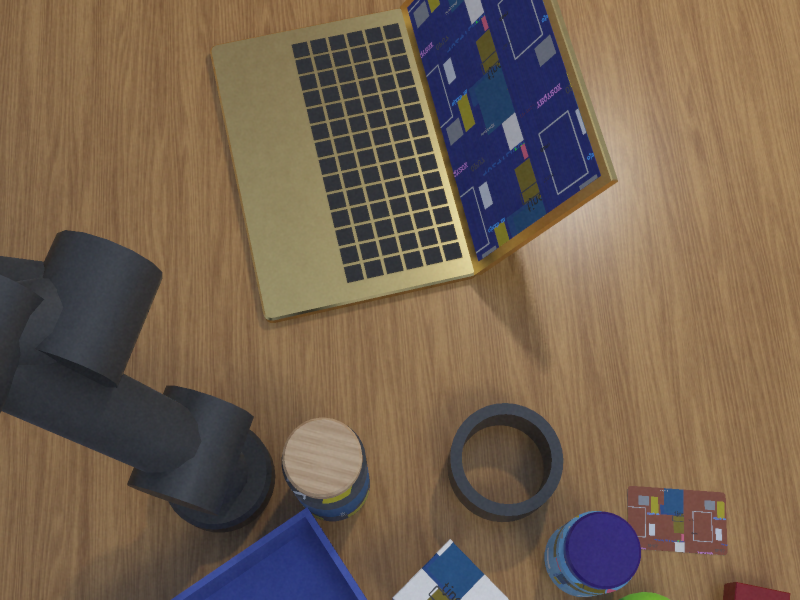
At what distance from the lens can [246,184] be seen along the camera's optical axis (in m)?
0.960

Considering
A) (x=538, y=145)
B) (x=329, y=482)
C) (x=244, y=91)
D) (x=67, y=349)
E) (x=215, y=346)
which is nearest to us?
(x=67, y=349)

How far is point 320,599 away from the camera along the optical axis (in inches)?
33.32

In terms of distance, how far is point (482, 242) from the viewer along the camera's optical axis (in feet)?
3.022

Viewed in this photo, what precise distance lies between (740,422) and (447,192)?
1.125ft

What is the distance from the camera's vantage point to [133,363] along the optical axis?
3.001 ft

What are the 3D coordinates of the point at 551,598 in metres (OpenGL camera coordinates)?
(0.129, -0.255, -0.850)

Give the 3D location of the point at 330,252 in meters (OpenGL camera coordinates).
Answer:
(-0.065, 0.045, -0.937)

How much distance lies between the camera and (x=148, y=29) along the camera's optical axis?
1.028 metres

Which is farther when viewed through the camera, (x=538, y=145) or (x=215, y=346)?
(x=215, y=346)

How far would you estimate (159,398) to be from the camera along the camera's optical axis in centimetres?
69.0

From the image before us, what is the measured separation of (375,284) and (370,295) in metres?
0.012

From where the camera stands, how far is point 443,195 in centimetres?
95.6

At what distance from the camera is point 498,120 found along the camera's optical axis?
90.1cm

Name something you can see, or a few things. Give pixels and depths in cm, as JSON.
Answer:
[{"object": "jar", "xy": [593, 554], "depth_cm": 76.0}]

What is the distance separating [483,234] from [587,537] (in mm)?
296

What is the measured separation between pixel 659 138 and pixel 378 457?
422 mm

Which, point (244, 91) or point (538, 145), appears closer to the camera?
point (538, 145)
